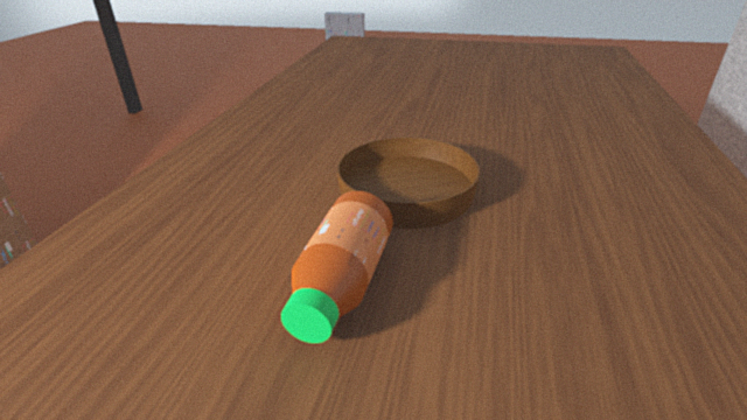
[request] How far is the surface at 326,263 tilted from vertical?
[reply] 63 degrees
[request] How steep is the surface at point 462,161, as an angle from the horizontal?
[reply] 85 degrees
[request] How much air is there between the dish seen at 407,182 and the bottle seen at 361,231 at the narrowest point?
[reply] 0.02 m
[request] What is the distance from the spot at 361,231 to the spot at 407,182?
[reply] 0.14 m
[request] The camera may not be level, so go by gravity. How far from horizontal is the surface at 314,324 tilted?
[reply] 90 degrees
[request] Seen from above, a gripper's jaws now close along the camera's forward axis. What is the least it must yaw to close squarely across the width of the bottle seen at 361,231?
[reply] 74 degrees
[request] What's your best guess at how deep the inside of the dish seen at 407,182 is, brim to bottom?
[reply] 0.02 m
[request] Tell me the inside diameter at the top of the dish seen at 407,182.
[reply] 0.12 m
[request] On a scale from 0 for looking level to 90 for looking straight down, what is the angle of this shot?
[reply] 33 degrees
